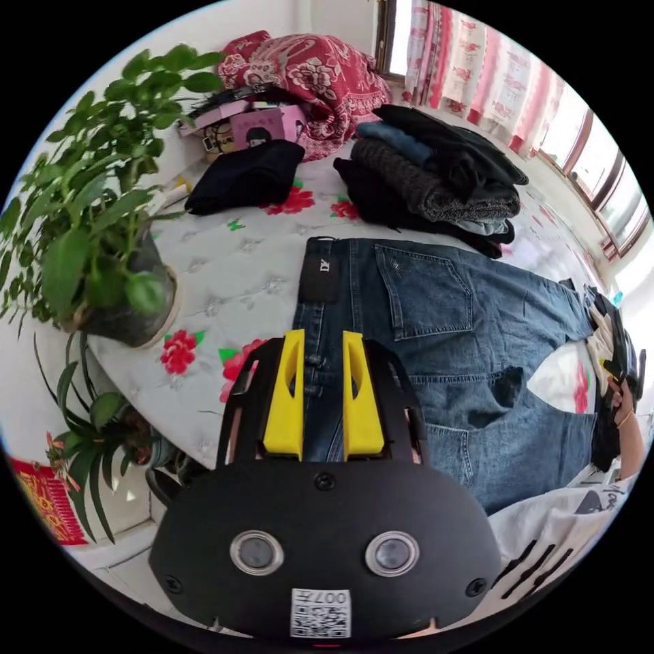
What distance is there between the flowered bedspread @ (238, 272) and the surface at (345, 206)? 29.1 cm
Tell me the distance from the viewpoint to the black folded garment @ (244, 174). 31.0 cm
Say the depth of the surface at (220, 404). 24.4 cm
